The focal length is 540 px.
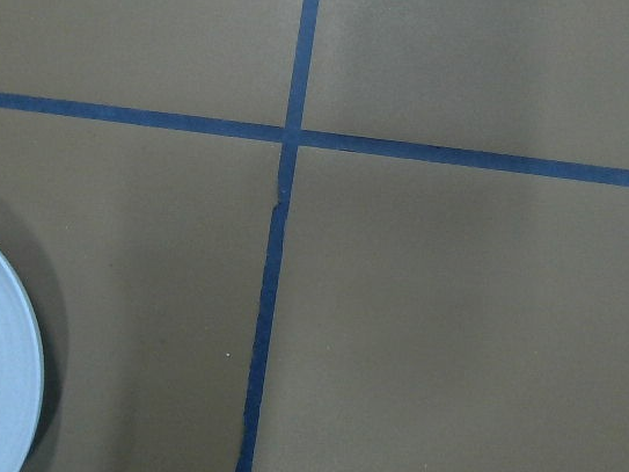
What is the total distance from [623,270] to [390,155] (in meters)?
0.157

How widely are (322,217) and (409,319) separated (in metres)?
0.083

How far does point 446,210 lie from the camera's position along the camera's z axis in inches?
13.18

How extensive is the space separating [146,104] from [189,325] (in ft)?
0.473

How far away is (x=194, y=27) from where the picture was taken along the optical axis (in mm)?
340

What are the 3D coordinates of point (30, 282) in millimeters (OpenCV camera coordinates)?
(-184, 30, 344)

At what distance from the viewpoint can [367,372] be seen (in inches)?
13.24

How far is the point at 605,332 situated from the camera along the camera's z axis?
1.088 ft

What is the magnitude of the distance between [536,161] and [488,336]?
0.367 feet

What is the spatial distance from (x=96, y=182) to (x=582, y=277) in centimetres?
31.0

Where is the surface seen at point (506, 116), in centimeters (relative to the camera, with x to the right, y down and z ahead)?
(11.9, -7.4, 33.4)

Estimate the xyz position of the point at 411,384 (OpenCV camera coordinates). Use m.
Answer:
(0.060, 0.091, 0.335)

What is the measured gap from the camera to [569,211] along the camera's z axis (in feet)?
1.091

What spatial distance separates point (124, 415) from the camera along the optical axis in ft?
1.118

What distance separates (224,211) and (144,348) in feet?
0.331

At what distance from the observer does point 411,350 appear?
33.5cm

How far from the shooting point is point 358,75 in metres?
0.337

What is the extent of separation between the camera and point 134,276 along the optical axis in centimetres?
34.1
